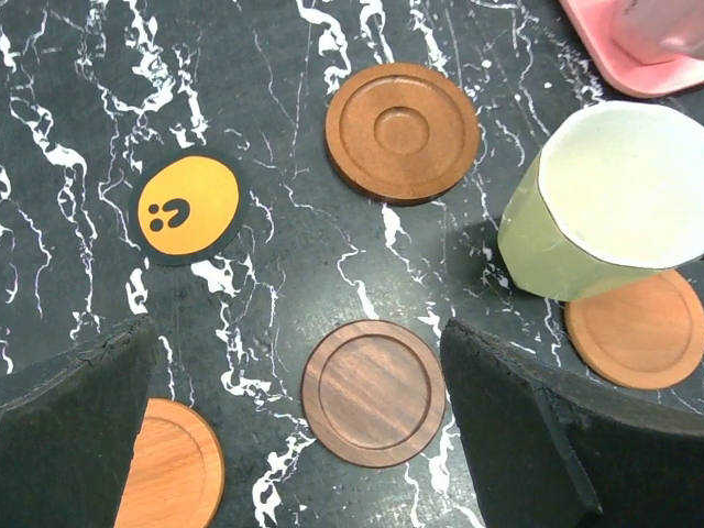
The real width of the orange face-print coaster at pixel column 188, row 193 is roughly 8 cm.
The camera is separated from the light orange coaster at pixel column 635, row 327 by 31 cm.
